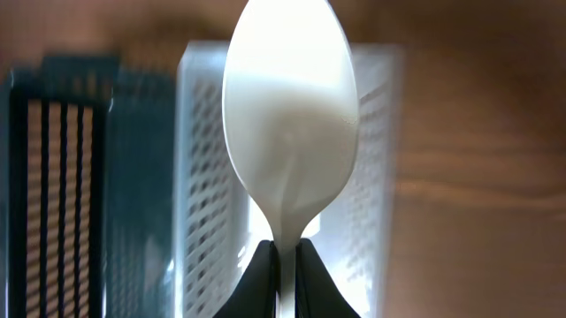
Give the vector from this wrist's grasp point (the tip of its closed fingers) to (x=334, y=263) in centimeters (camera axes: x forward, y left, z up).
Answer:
(16.4, -4.9, -6.1)

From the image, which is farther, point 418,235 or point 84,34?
point 84,34

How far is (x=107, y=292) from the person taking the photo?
10.99 inches

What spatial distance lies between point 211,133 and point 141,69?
0.118 metres

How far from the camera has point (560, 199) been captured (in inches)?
9.11

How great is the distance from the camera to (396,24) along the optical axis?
23.9 centimetres

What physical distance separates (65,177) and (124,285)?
0.121 m

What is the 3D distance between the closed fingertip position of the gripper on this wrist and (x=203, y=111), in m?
0.131

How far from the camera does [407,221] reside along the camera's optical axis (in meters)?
0.248

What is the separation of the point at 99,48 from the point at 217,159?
0.558 ft

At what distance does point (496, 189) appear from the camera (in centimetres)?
23.7

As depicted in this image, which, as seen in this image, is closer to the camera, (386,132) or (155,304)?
(386,132)

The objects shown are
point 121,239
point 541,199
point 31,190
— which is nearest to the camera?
point 31,190

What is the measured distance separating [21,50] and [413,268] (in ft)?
1.409

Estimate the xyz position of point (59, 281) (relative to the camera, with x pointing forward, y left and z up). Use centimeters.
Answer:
(23.6, 18.3, -10.3)

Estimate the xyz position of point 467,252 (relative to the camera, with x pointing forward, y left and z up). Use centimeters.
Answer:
(24.3, -16.0, -8.1)

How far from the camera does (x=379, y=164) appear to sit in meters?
0.248

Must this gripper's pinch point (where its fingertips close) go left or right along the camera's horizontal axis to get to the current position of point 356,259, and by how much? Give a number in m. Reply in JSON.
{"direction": "right", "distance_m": 0.069}

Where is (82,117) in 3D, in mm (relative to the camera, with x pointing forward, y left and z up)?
(234, 163, 34)

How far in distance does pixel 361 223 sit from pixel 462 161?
0.099 metres

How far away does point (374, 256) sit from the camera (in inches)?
9.99

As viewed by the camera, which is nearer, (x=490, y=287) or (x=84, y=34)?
(x=490, y=287)

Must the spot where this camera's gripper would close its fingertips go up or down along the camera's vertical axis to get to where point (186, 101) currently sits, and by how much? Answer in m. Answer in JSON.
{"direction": "up", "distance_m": 0.069}

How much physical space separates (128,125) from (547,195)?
1.198 feet

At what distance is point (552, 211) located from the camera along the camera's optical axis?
23.3 centimetres

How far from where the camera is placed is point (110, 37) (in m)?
0.272

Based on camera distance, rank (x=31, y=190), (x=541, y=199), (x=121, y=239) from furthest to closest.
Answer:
(x=121, y=239) → (x=541, y=199) → (x=31, y=190)
